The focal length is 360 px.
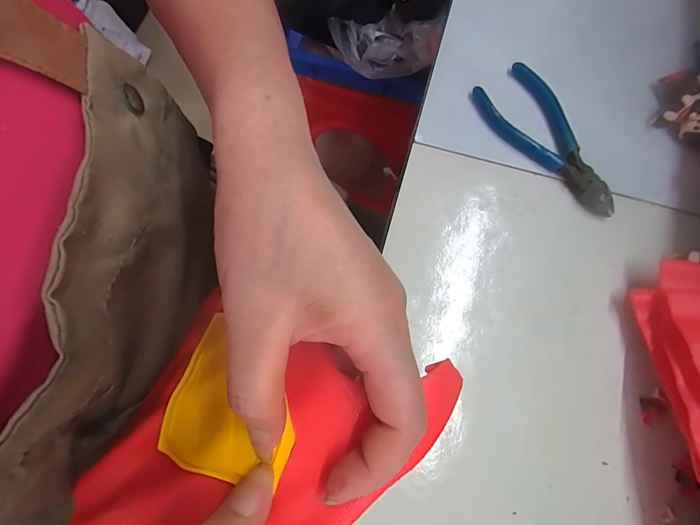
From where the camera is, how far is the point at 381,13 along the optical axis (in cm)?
51.5

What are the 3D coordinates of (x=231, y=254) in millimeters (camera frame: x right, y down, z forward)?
(-42, -3, 128)

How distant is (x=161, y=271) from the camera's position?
20.8 cm

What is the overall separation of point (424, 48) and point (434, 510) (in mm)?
486

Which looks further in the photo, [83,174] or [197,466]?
[197,466]

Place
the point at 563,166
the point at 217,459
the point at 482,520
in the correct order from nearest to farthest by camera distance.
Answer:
the point at 217,459 < the point at 482,520 < the point at 563,166

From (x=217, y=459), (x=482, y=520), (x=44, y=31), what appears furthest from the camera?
(x=482, y=520)

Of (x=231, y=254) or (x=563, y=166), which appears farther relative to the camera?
(x=563, y=166)

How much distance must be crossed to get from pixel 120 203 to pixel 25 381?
7.8cm

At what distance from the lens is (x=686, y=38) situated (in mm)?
292

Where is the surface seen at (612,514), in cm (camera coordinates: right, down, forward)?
(15.0, 14.4, 20.7)

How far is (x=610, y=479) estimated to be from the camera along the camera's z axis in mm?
212

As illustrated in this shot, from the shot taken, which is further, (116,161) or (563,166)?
(563,166)

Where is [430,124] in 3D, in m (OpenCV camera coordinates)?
(0.060, -0.103, 0.269)

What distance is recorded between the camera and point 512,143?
262 millimetres

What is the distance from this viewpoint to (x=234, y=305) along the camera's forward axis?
0.427ft

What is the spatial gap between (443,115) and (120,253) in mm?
231

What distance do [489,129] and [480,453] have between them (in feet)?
0.716

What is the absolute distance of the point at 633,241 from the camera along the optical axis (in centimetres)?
25.0

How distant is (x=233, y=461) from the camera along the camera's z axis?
15.7cm

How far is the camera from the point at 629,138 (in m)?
0.271

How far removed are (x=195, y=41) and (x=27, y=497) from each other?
212 millimetres

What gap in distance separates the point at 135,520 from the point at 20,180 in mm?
163
